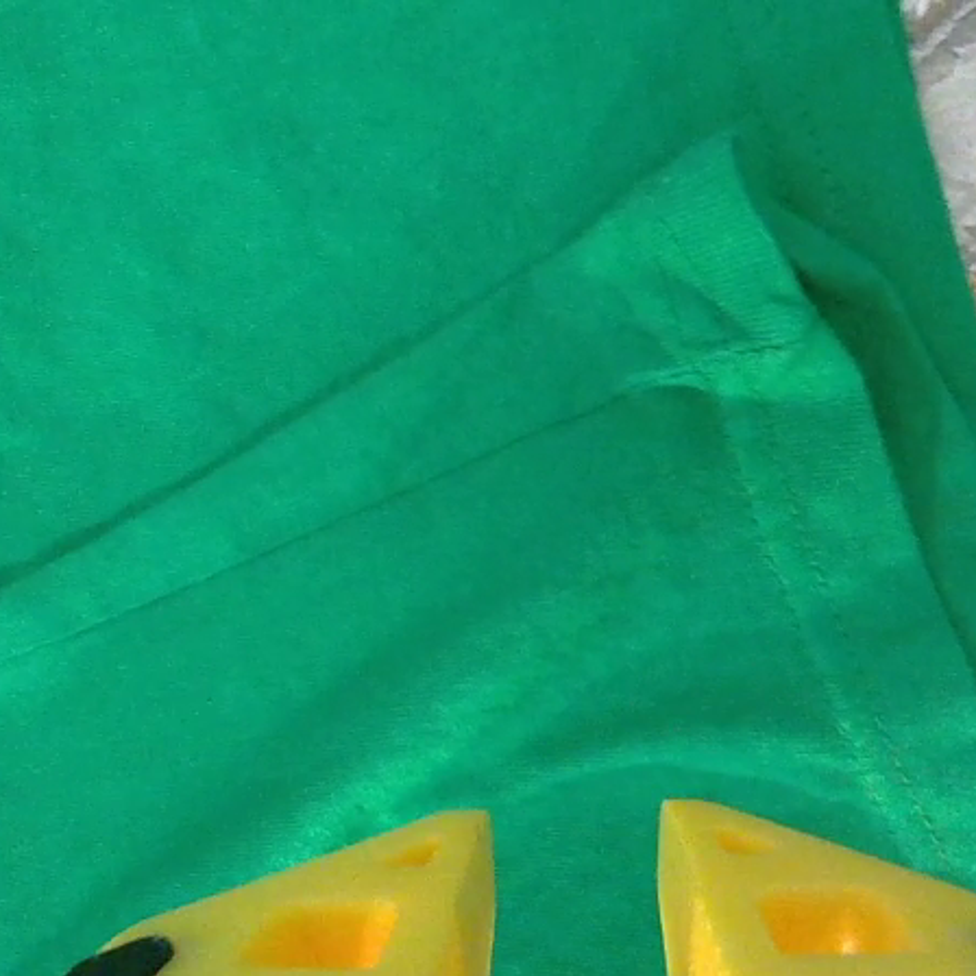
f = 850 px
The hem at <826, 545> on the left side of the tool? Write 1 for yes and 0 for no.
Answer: 0
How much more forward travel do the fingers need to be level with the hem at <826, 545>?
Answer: About 0.05 meters along the axis.
